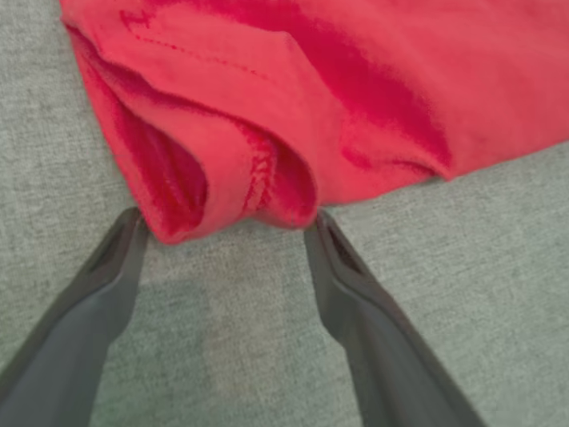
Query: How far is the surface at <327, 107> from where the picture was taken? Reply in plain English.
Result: Its depth is about 120 mm.
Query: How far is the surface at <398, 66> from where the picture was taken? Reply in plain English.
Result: Its depth is about 121 mm.
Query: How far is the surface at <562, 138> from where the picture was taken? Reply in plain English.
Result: Its depth is about 169 mm.
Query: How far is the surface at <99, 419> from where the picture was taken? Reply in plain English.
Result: Its depth is about 87 mm.
